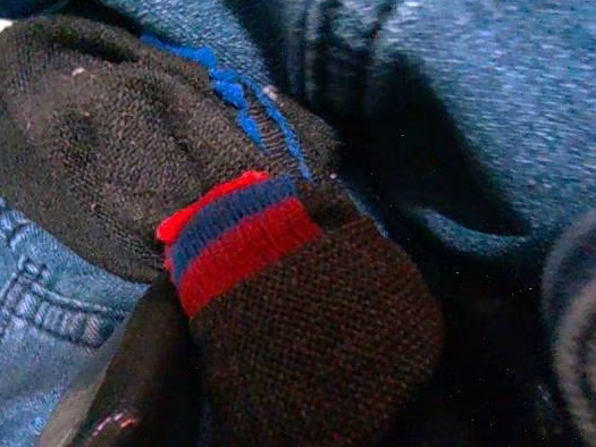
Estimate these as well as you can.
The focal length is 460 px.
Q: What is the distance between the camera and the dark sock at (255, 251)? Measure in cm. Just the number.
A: 6.8
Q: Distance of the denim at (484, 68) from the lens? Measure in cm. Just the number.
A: 6.5
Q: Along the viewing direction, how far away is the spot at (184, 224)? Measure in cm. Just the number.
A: 7.6
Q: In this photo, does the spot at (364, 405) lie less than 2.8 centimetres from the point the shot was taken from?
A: no
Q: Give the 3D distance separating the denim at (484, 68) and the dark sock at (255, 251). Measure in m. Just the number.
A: 0.041
